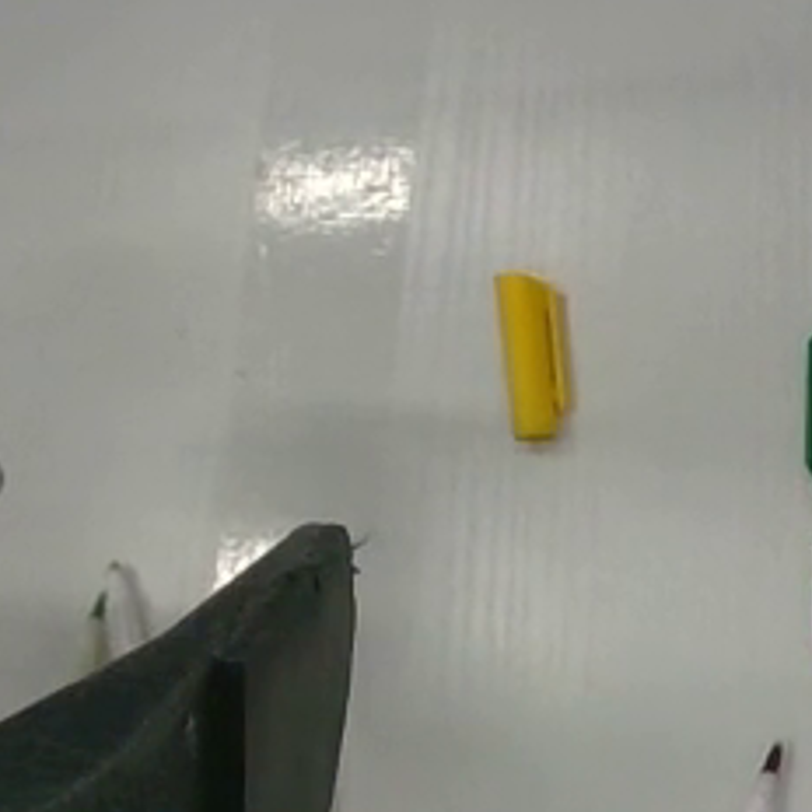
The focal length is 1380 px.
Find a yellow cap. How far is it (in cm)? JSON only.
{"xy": [530, 355], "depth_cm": 33.9}
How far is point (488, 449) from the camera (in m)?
0.347
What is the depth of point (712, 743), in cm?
32.0
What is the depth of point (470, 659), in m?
0.340
